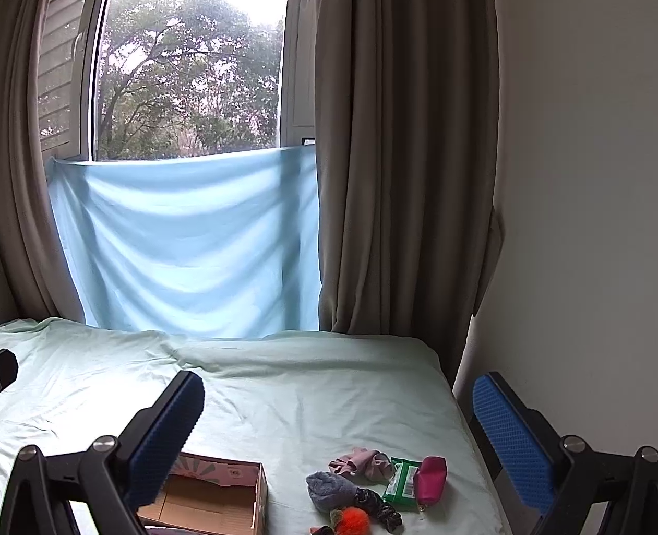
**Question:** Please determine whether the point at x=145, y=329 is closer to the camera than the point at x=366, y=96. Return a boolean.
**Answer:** false

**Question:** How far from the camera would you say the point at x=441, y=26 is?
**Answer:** 748 millimetres

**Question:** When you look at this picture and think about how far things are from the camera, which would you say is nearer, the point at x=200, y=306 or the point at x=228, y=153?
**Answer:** the point at x=228, y=153

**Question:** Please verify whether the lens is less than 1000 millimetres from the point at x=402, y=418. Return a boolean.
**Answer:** true

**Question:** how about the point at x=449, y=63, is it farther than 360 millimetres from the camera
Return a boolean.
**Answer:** true

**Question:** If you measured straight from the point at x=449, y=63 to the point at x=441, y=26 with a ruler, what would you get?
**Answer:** 137 millimetres

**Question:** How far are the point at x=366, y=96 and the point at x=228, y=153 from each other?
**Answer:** 562 millimetres

